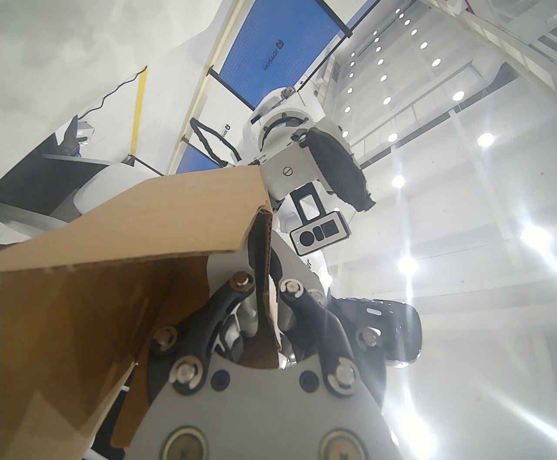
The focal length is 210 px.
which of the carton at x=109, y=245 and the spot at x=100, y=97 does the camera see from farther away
spot at x=100, y=97

